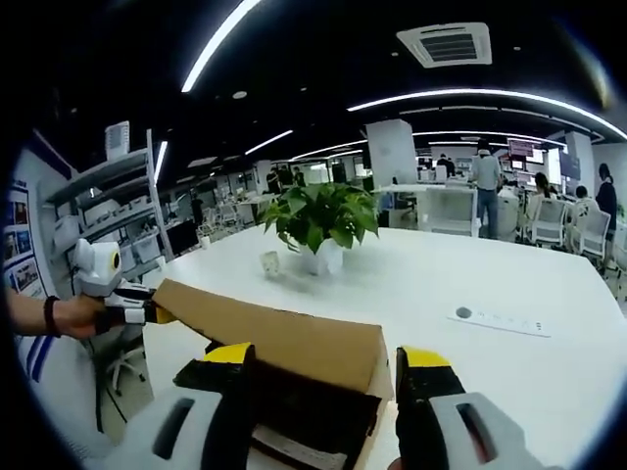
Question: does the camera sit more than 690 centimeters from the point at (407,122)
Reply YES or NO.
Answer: NO

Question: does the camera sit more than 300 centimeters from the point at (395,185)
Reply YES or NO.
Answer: YES

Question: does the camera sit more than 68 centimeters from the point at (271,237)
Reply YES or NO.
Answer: YES

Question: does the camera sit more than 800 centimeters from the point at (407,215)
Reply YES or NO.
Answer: NO

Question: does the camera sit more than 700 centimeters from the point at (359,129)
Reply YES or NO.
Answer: NO

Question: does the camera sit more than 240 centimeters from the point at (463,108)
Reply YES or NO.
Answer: YES

